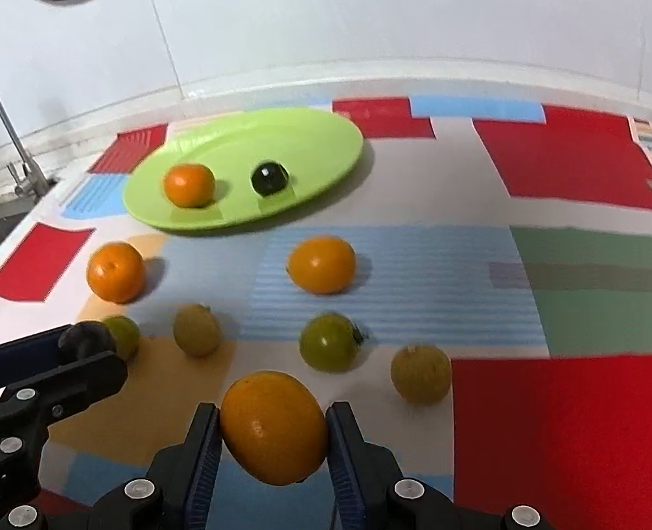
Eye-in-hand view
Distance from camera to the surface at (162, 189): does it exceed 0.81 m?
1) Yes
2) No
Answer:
2) No
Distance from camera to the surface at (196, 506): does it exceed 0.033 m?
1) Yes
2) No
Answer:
1) Yes
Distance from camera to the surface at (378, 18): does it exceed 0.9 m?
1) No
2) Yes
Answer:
1) No
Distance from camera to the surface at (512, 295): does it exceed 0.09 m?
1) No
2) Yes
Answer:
2) Yes
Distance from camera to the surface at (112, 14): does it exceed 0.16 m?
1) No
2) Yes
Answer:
2) Yes
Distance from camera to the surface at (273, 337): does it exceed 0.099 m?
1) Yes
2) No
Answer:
1) Yes
